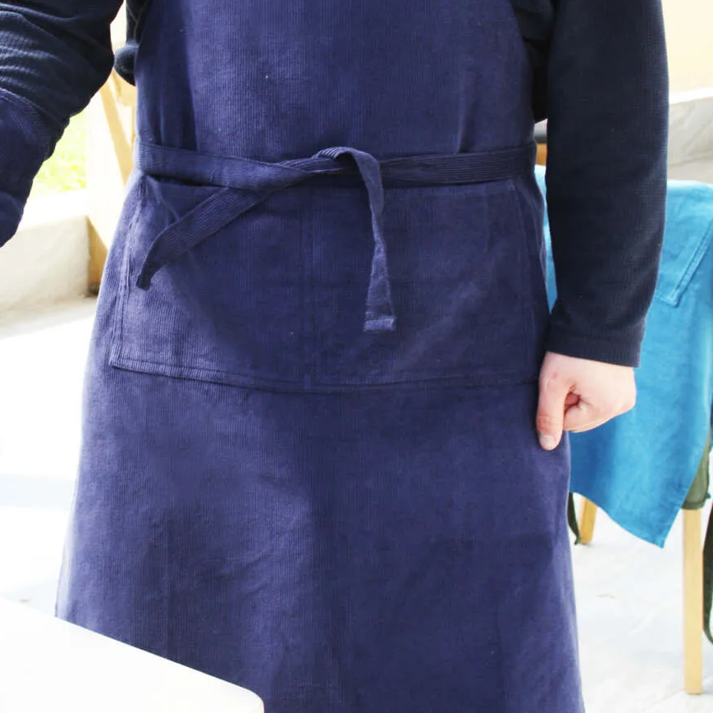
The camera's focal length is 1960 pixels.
Question: Estimate the distance that separates the apron front pocket at pixel column 428, row 286 and the apron waist tie at pixel column 291, row 172. Measure in cm.
Answer: ~18 cm.

